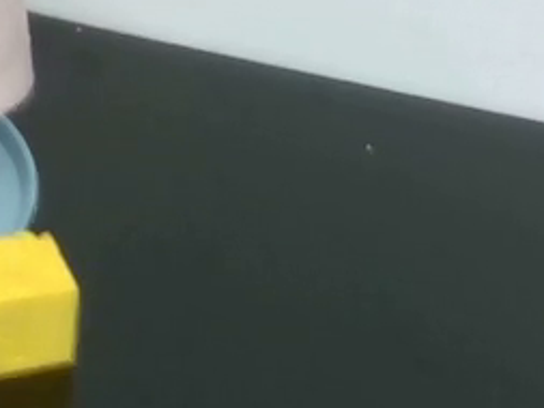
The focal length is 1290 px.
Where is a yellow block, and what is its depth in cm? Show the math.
Pixel: (13, 284)
Endpoints: (6, 237), (27, 373)
Apparent size = √((27 − 6)² + (373 − 237)²) = 138 px
Actual size ≈ 4.7 cm
Distance = focal length × actual size ÷ apparent size = 1290 × 4.7 ÷ 138 = 43.9 cm
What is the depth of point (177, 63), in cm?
60.3
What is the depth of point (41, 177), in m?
0.520
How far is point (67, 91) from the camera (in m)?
0.569
